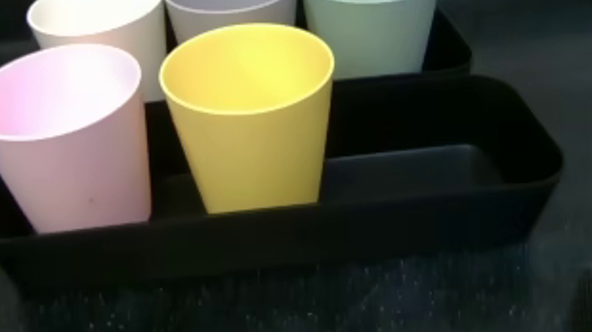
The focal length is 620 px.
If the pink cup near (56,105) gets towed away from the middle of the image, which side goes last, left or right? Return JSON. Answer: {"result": "right"}
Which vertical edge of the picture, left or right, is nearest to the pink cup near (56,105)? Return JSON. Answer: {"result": "left"}
